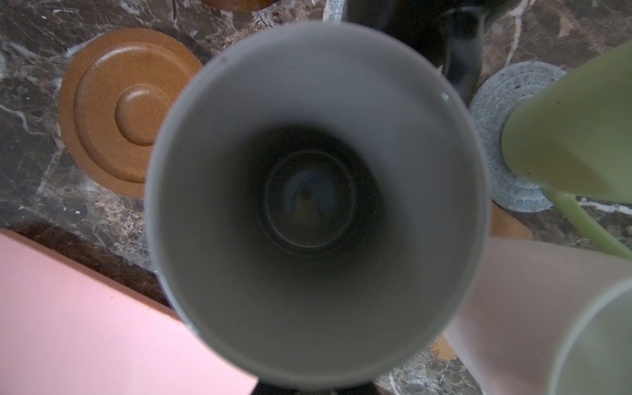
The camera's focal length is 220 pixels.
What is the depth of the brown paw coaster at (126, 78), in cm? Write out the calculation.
Real span ≈ 10.3 cm
Edge pixels: (86, 173), (152, 30)
Apparent span = √((152 - 86)² + (173 - 30)²) = 157 px
Distance from the camera = focal length · real span / apparent span = 220 · 10.3 / 157 = 14.4 cm
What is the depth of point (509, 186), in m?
0.173
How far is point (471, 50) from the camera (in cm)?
8.9
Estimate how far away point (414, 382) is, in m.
0.184
